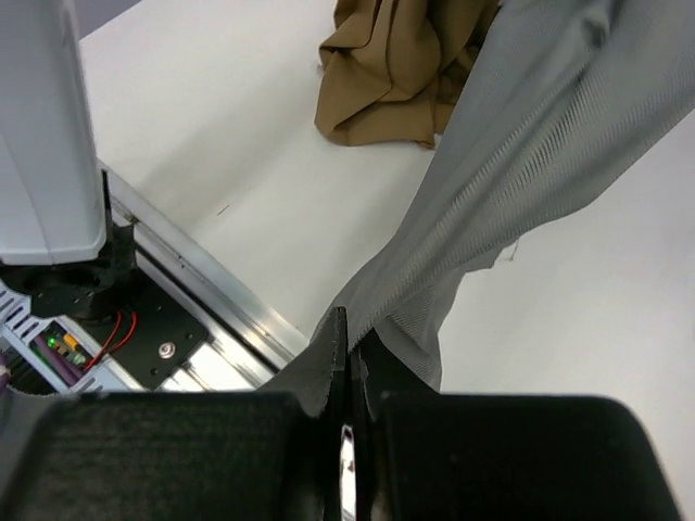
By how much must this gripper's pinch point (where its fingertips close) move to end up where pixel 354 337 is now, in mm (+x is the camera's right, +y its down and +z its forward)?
(3, 0, -34)

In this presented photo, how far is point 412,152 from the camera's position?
470 mm

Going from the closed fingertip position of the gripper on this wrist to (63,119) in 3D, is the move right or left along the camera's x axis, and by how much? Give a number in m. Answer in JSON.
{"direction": "left", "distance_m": 0.119}

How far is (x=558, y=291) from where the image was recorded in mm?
426

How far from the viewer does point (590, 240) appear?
1.475ft

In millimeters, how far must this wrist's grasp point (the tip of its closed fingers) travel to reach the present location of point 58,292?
231

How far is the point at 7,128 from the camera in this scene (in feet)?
0.563

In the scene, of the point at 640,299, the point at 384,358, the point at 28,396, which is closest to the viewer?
the point at 384,358

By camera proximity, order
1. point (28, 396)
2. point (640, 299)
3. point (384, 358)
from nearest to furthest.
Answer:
point (384, 358), point (28, 396), point (640, 299)

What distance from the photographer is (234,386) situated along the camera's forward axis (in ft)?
1.216

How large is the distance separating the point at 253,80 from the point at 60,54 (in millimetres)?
363

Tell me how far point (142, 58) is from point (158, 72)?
2.8 cm

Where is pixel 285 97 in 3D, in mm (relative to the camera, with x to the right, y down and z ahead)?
(-76, -192, 483)

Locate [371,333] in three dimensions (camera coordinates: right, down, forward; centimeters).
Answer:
(0.6, 1.9, 11.8)

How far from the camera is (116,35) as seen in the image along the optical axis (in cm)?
49.8

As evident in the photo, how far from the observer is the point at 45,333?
1.224 feet

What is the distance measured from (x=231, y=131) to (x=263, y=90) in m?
0.066

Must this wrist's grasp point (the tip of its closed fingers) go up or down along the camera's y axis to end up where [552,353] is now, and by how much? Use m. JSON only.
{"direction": "down", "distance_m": 0.065}

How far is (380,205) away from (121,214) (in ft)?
0.856

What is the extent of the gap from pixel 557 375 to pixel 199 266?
1.164 ft

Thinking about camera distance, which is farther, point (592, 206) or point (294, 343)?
point (592, 206)

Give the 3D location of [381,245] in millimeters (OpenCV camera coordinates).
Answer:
(30, -20, 429)

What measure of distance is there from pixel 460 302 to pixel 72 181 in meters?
0.329

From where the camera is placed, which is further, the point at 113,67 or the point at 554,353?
the point at 113,67

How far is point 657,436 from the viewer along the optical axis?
38.3 cm

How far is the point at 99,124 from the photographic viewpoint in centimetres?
45.5

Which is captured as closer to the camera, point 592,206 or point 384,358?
point 384,358
